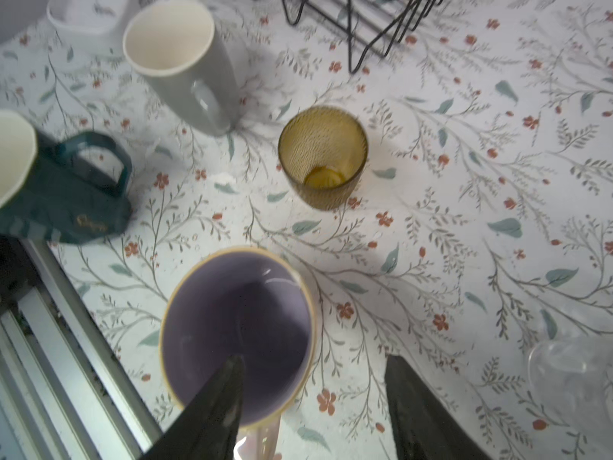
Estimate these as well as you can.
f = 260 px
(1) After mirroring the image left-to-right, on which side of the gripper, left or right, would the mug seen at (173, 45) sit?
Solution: right
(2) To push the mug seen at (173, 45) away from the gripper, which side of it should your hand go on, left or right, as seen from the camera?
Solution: right
